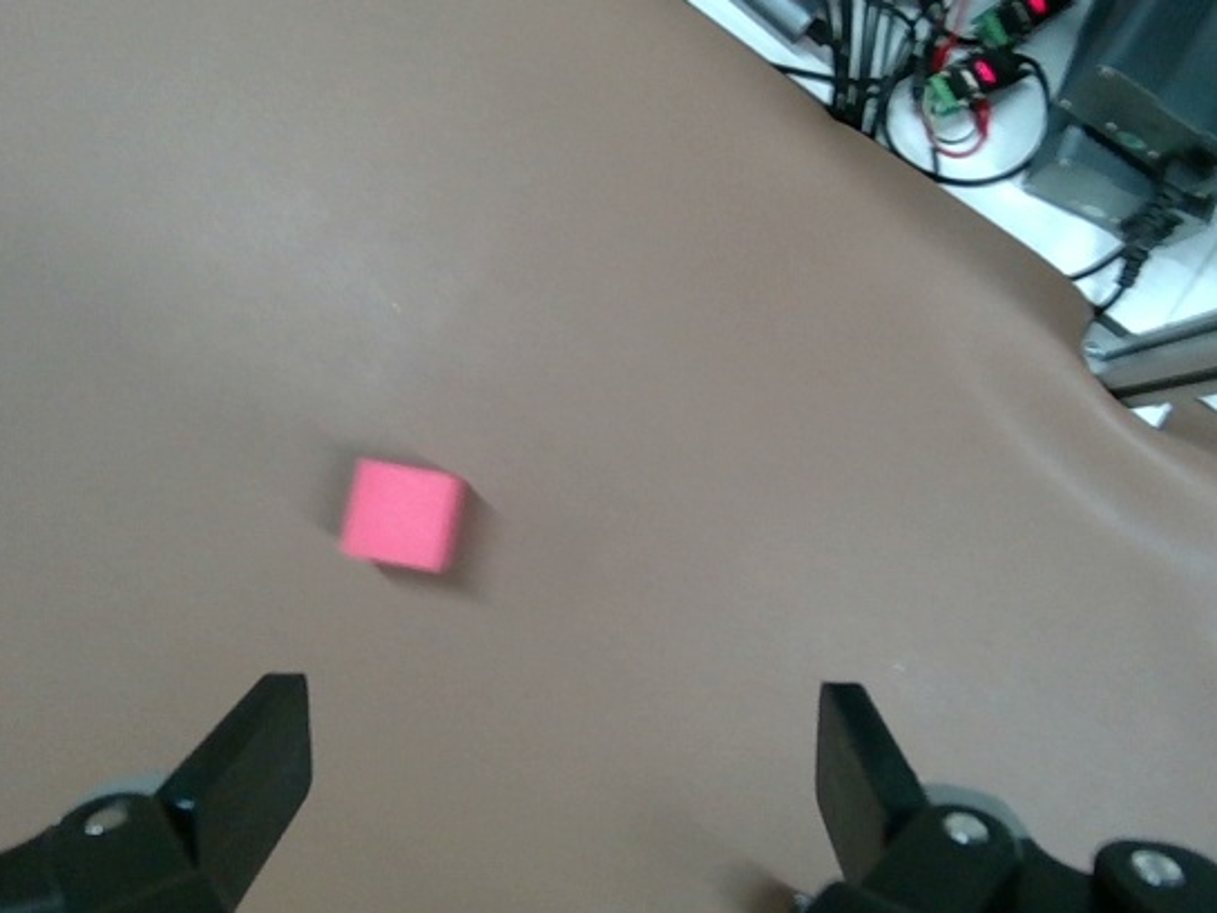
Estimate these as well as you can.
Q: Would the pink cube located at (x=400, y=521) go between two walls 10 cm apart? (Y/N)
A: Y.
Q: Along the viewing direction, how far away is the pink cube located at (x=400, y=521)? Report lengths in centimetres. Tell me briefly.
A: Estimated at 53.4 cm.
